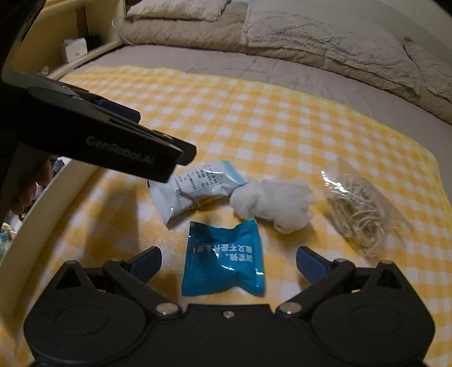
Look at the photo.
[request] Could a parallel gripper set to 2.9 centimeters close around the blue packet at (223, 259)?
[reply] no
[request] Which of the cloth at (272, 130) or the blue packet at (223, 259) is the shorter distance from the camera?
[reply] the blue packet
